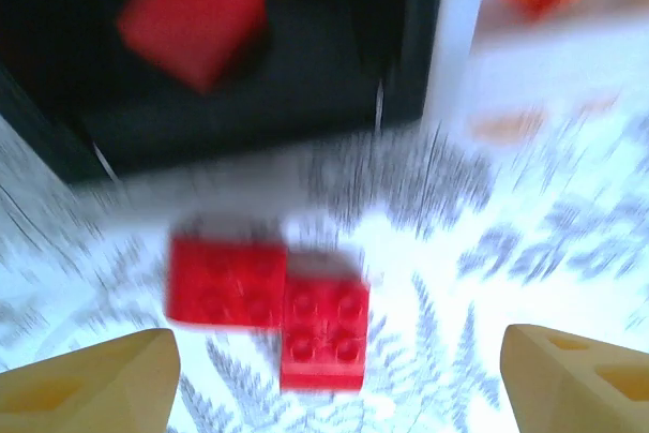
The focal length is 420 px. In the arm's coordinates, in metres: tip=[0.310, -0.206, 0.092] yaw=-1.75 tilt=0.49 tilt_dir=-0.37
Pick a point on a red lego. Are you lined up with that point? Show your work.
Red lego: at (325, 310)
Going straight down, the gripper lands at: (322, 290)
Offset right in the picture ≈ 0.000 m
Offset up in the picture ≈ -0.007 m
Picture right, in the arm's axes = (cos(yaw), sin(yaw)) = (cos(-1.75), sin(-1.75)) = (-0.178, -0.984)
Picture up, in the arm's axes = (-sin(yaw), cos(yaw)) = (0.984, -0.178)
Move = offset right × picture right + offset up × picture up = 0.000 × (-0.178, -0.984) + (-0.007) × (0.984, -0.178) = (-0.007, 0.001) m
New position = tip + move = (0.310, -0.206) + (-0.007, 0.001) = (0.303, -0.205) m
Length of the move = √((-0.007)² + 0.001²) = 0.007 m
Lined up (within 0.02 m)? 0.007 < 0.02, so yes
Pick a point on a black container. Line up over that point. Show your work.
Black container: at (73, 78)
Going straight down, the gripper lands at: (322, 290)
Offset right in the picture ≈ -0.079 m
Offset up in the picture ≈ 0.073 m
Picture right, in the arm's axes = (cos(yaw), sin(yaw)) = (cos(-1.75), sin(-1.75)) = (-0.178, -0.984)
Picture up, in the arm's axes = (-sin(yaw), cos(yaw)) = (0.984, -0.178)
Move = offset right × picture right + offset up × picture up = -0.079 × (-0.178, -0.984) + 0.073 × (0.984, -0.178) = (0.086, 0.065) m
New position = tip + move = (0.310, -0.206) + (0.086, 0.065) = (0.396, -0.141) m
Length of the move = √(0.086² + 0.065²) = 0.108 m
Lined up to begin with (within 0.02 m)? 0.108 ≥ 0.02, so no
